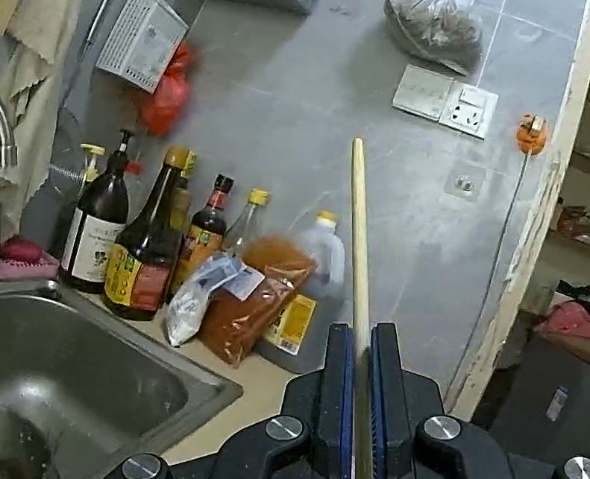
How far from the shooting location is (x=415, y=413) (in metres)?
0.083

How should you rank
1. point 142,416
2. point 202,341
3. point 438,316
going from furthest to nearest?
point 438,316
point 202,341
point 142,416

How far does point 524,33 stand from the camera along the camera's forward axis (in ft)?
2.295

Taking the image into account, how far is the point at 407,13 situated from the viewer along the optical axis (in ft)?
2.184

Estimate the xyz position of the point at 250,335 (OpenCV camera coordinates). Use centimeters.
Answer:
(-6.7, 14.2, 66.8)

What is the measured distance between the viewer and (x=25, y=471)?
407 millimetres

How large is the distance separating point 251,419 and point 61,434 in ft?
0.886

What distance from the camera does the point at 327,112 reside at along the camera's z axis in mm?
794

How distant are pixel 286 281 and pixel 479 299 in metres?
0.327

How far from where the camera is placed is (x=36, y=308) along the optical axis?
58.7 cm

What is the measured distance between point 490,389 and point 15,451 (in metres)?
1.640

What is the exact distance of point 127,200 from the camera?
2.351 feet

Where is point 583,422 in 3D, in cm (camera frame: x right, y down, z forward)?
(73.8, 49.7, 95.8)

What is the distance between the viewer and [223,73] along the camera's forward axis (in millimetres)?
856

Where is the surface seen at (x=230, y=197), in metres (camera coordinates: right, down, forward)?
(-0.120, -0.076, 0.836)

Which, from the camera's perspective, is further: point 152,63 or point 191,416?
point 152,63

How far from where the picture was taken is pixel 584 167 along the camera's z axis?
1845 millimetres

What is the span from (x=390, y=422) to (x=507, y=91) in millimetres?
781

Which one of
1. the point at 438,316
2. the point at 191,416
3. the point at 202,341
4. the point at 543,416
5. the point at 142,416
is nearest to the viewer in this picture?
the point at 191,416

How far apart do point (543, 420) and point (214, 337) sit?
3.304ft

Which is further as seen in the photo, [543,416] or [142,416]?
[543,416]

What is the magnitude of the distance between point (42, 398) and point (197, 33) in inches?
29.26

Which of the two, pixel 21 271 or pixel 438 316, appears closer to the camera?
pixel 21 271
